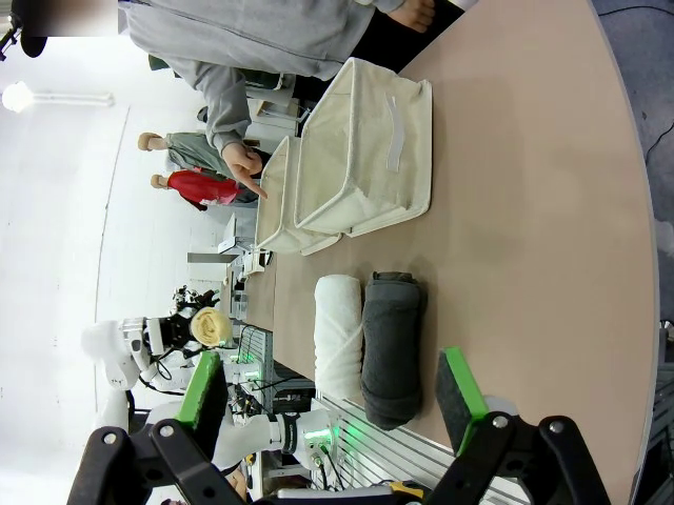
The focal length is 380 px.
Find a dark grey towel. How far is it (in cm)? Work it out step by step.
Location: (394, 297)
Endpoints: (364, 350), (417, 352)
Size in pixels = √((417 − 364)² + (352 − 350)²) = 53 px
True size ≈ 7.1 cm
Depth = focal length × true size ÷ size in pixels = 380 × 7.1 ÷ 53 = 50.9 cm
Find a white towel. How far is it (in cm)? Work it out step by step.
Location: (338, 330)
Endpoints: (338, 275), (338, 398)
Size in pixels = 398 − 275 = 123 px
True size ≈ 21.3 cm
Depth = focal length × true size ÷ size in pixels = 380 × 21.3 ÷ 123 = 65.8 cm
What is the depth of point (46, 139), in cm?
446.5
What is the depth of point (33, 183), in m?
4.313
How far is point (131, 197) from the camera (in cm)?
507.2
